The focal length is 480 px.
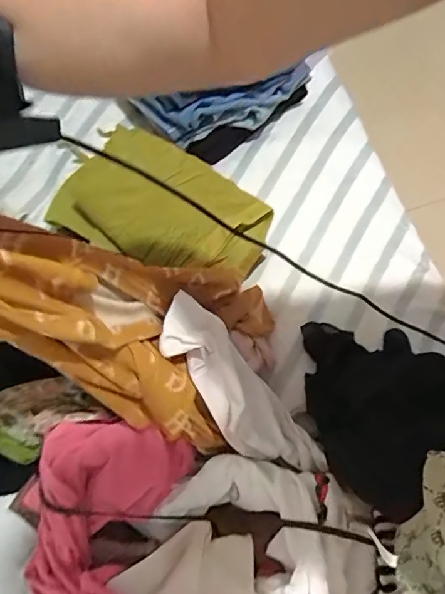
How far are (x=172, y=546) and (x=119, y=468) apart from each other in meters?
0.109

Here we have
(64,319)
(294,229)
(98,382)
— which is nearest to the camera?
(64,319)

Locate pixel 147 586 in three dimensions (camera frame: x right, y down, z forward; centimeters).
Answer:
(-8.3, 32.2, 52.9)

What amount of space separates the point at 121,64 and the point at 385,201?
615mm

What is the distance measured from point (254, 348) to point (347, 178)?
0.350 meters

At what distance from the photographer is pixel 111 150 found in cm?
68.6

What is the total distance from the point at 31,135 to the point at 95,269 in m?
0.192

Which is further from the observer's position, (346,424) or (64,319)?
(346,424)

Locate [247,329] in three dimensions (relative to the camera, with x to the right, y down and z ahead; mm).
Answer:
(37, 46, 681)

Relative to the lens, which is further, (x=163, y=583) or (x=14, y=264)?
(x=163, y=583)

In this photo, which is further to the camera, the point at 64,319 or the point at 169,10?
the point at 64,319

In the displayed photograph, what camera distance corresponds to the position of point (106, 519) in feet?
1.862

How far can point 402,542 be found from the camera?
0.377m

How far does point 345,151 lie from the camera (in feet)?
2.753

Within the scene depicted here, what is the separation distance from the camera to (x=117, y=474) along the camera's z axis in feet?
1.888

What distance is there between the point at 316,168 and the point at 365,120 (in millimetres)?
109

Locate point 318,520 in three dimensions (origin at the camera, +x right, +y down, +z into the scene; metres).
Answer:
(0.114, 0.266, 0.565)

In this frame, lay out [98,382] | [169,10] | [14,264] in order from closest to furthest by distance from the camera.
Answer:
1. [169,10]
2. [14,264]
3. [98,382]

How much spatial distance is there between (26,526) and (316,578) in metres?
0.359

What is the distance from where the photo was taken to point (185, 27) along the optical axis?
292 millimetres

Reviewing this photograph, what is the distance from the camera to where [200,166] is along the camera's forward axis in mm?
729

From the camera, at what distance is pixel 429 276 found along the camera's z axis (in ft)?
2.547

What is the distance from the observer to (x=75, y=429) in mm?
573
